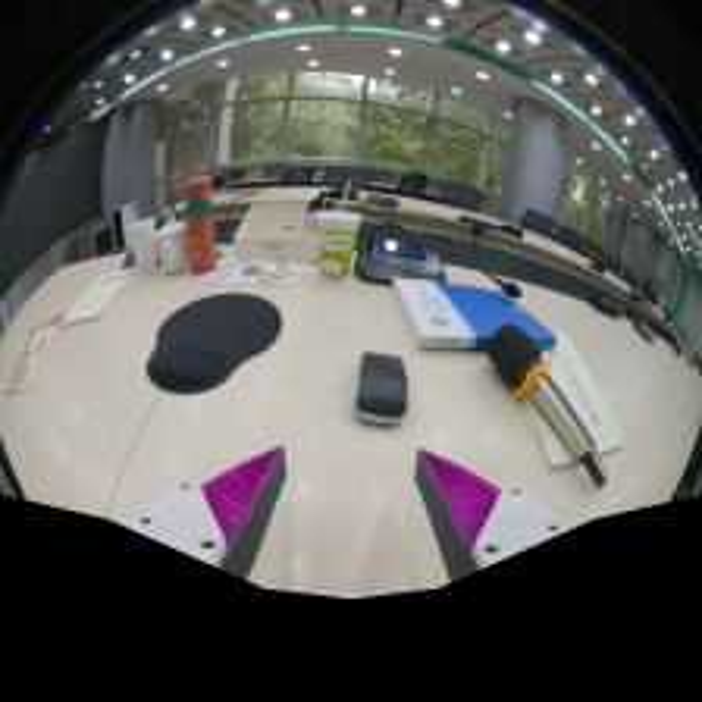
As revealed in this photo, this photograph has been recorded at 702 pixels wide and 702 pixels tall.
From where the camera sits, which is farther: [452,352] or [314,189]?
[314,189]

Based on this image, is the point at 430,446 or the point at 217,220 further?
the point at 217,220

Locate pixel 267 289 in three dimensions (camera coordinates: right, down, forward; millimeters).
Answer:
(-159, -115, 499)

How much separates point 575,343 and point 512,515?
63.3 cm

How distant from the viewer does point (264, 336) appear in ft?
1.238

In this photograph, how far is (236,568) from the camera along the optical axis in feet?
0.209

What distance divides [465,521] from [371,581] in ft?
0.441

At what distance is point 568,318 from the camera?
1.971 ft

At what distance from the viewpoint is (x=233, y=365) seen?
0.325m

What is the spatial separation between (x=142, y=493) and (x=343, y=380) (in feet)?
0.876

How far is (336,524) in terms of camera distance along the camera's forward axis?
194 mm

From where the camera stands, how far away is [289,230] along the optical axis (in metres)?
0.619

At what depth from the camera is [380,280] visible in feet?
1.818

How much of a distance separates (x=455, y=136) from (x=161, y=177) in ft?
18.728

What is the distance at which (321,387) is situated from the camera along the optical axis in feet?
1.048

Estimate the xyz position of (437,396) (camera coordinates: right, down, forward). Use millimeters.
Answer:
(106, 57, 325)

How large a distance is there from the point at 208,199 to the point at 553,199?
166.31 inches

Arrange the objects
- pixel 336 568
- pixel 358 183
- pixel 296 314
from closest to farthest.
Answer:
pixel 336 568 < pixel 296 314 < pixel 358 183

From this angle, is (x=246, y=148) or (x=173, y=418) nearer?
(x=173, y=418)

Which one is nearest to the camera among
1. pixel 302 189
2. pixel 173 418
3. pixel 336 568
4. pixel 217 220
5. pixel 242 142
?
pixel 336 568

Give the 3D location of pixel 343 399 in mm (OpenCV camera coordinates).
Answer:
(-9, 56, 308)

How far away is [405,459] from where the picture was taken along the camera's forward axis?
0.253 metres

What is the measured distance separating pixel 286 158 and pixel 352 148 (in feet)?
3.993
